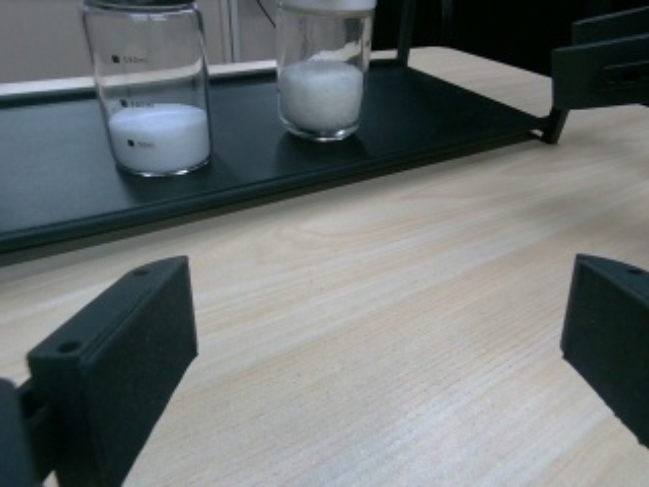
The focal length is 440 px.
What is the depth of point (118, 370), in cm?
6.9
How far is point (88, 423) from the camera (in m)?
0.062
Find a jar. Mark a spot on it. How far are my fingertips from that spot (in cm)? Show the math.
Where the fingertips would meet: pixel (380, 273), depth ≈ 11.4 cm
Jar: pixel (145, 35), depth ≈ 20.3 cm
Ahead = object depth - fingertip depth = 20.3 - 11.4 = 8.9 cm
Right of the fingertips ≈ -10.1 cm
Down from the fingertips ≈ -10.4 cm
Straight-line distance = √(ahead² + right² + down²) = √(8.9² + (-10.1)² + (-10.4)²) = 17.0 cm
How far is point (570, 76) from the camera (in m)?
0.168
